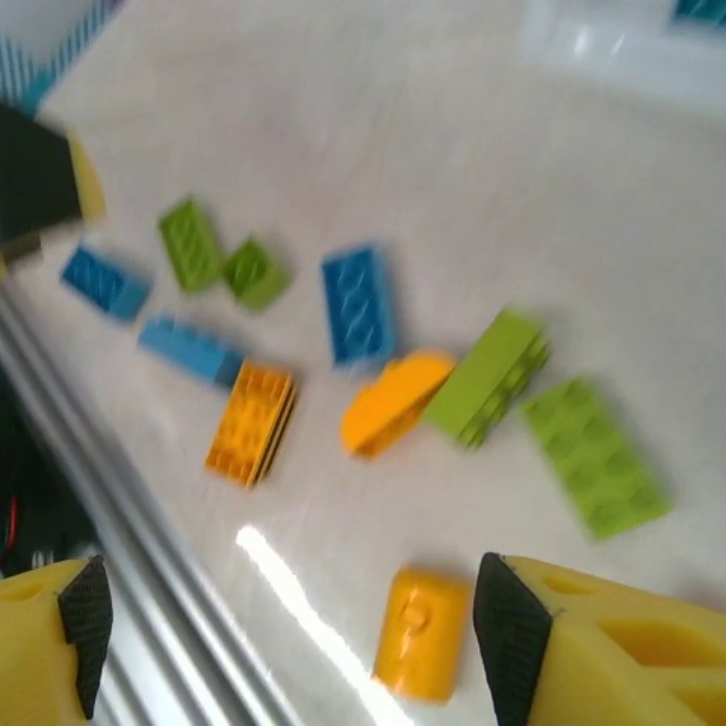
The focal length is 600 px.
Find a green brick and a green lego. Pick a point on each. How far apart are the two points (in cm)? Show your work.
Green brick: pixel (616, 495), depth: about 23.5 cm
Green lego: pixel (189, 238), depth: about 38.4 cm
Difference across the image: about 23.4 cm
Depth difference = 38.4 - 23.5 = 14.9 cm
Total distance = sqrt(difference across the image^2 + depth difference^2) = sqrt(23.4^2 + 14.9^2) = 27.7 cm
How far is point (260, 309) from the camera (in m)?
0.359
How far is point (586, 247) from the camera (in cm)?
28.4
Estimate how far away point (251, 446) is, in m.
0.312
